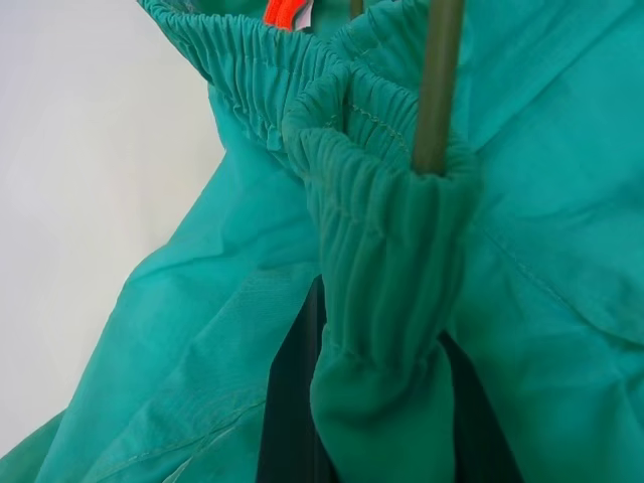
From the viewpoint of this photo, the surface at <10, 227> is 10 in away.
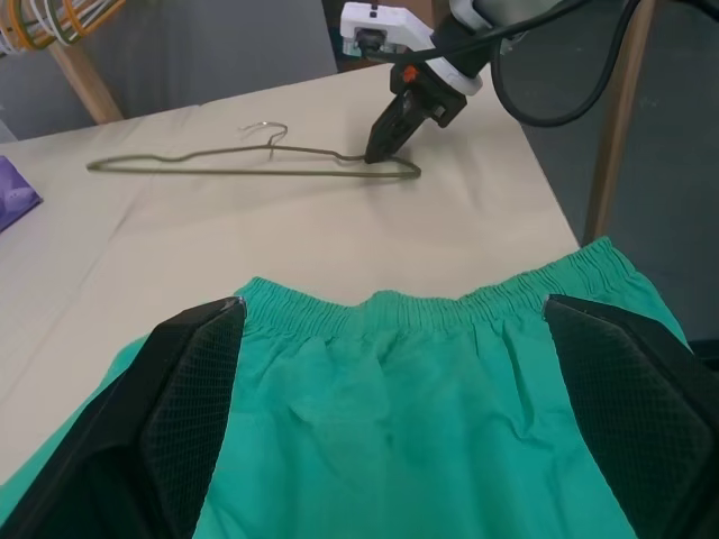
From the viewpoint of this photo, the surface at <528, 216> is 12 in away.
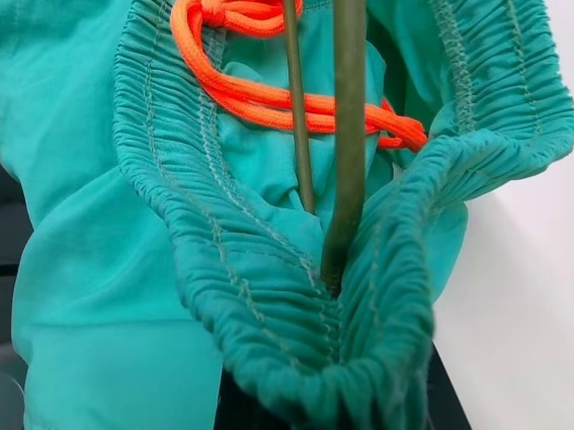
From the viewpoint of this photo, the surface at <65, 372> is 5 in away.
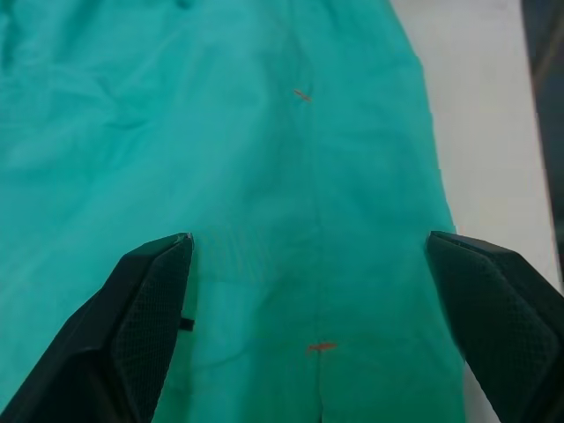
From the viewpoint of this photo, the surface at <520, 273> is 3 in away.
